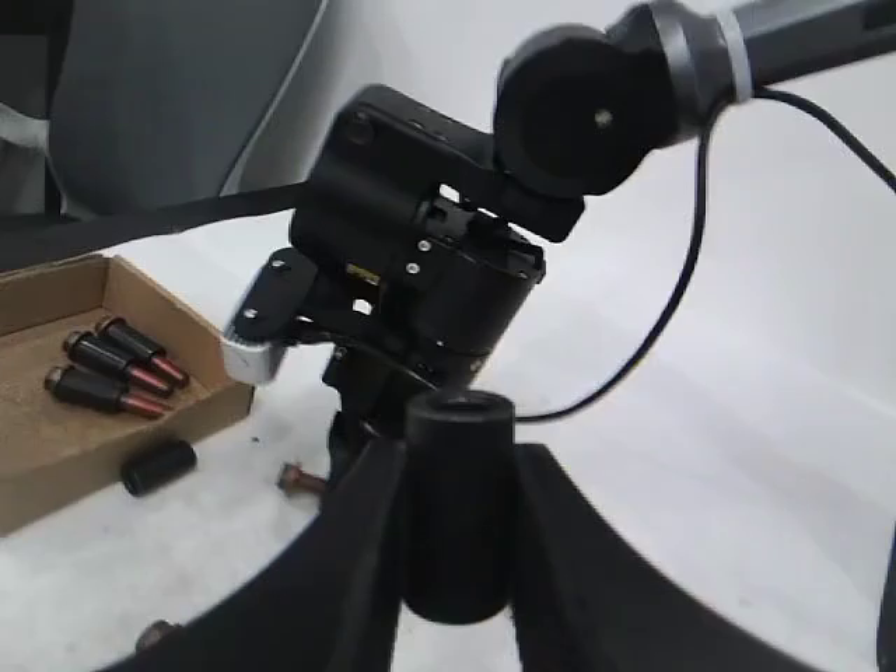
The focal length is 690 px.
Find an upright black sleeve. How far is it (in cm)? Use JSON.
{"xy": [455, 538], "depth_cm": 10.6}
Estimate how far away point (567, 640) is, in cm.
7.0
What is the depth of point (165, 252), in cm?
57.6
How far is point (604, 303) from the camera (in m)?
0.710
